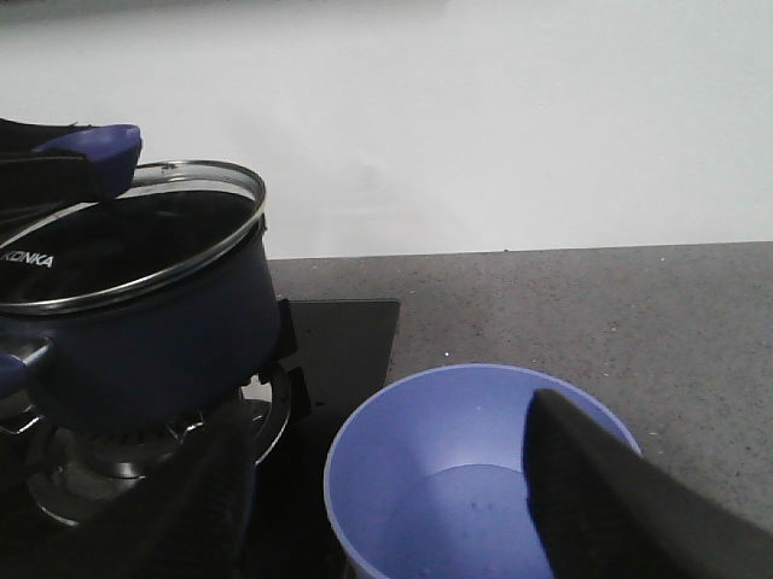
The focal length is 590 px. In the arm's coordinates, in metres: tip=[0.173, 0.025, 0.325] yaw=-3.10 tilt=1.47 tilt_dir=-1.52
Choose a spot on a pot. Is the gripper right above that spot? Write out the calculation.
Pot: pixel (140, 313)
Going straight down, the gripper lands: below the image
Offset right in the image ≈ -0.132 m
Offset up in the image ≈ 0.175 m
Image right, in the arm's axes = (cos(yaw), sin(yaw)) = (cos(-3.10), sin(-3.10)) = (-0.999, -0.042)
Image up, in the arm's axes = (-sin(yaw), cos(yaw)) = (0.042, -0.999)
Move = offset right × image right + offset up × image up = -0.132 × (-0.999, -0.042) + 0.175 × (0.042, -0.999) = (0.139, -0.169) m
Target = tip + move = (0.173, 0.025) + (0.139, -0.169) = (0.312, -0.144) m
Length of the move = √(0.139² + (-0.169)²) = 0.219 m
Lined up (within 0.02 m)? 0.219 ≥ 0.02, so no
